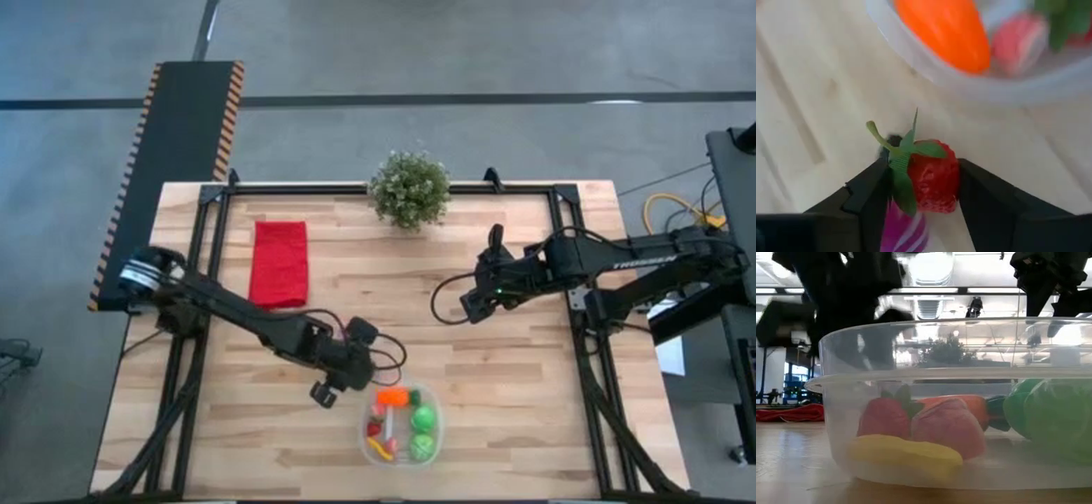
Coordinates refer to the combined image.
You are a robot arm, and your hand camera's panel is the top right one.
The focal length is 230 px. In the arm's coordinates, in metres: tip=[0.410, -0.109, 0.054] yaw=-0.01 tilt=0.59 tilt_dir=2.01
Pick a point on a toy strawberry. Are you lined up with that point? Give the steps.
Toy strawberry: pixel (934, 178)
Going straight down, the gripper lands at: (922, 167)
Error right in the picture ≈ 0.007 m
Error up in the picture ≈ -0.005 m
Picture right, in the arm's axes = (cos(yaw), sin(yaw)) = (cos(-0.01), sin(-0.01)) = (1.000, -0.010)
Picture up, in the arm's axes = (-sin(yaw), cos(yaw)) = (0.010, 1.000)
Move = error right × picture right + error up × picture up = 0.007 × (1.000, -0.010) + (-0.005) × (0.010, 1.000) = (0.007, -0.005) m
New position = tip + move = (0.410, -0.109) + (0.007, -0.005) = (0.417, -0.114) m
Length of the move = √(0.007² + (-0.005)²) = 0.009 m
Lined up (within 0.02 m)? 0.009 < 0.02, so yes
